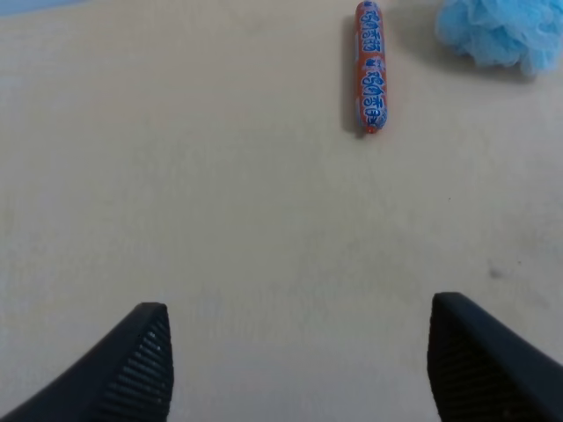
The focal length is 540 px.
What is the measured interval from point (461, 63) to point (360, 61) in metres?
0.101

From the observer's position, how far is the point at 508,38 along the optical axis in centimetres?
47.4

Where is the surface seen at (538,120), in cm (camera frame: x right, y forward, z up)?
(22.2, 47.1, 8.0)

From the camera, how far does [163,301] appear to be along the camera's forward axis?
38.8 cm

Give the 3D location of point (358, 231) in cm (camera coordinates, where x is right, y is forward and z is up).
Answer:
(5.8, 41.4, -1.5)

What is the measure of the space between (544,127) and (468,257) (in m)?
0.153

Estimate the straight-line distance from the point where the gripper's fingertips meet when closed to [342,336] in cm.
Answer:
25.7

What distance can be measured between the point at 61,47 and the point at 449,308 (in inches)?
21.48

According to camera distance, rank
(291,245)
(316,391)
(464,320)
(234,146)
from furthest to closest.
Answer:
1. (234,146)
2. (291,245)
3. (316,391)
4. (464,320)

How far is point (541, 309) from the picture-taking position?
375 millimetres

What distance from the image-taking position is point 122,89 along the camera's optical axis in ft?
1.676

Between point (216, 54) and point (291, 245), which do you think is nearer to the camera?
point (291, 245)

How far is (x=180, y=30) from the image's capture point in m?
0.557

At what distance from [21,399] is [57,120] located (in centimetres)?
25.0

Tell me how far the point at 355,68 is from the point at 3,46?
0.359 metres

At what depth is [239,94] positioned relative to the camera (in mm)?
502

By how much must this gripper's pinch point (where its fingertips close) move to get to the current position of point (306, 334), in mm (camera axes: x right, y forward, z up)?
(12, 250, -56)

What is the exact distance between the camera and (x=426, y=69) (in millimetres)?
512

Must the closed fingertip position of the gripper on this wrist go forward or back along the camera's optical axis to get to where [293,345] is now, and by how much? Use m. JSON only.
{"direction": "forward", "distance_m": 0.246}

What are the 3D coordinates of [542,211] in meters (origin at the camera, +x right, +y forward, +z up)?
(0.200, 0.419, 0.001)

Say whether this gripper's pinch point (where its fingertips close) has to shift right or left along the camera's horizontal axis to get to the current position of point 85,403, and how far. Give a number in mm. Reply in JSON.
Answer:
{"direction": "left", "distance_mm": 33}

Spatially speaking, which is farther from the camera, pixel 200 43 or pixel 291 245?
pixel 200 43

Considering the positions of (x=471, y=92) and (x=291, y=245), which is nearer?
(x=291, y=245)

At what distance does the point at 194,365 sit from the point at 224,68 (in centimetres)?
29.1

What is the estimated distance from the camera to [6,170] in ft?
1.512

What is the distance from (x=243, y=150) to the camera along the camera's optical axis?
0.464 meters

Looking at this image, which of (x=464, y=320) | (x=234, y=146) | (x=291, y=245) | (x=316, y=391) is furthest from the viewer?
(x=234, y=146)
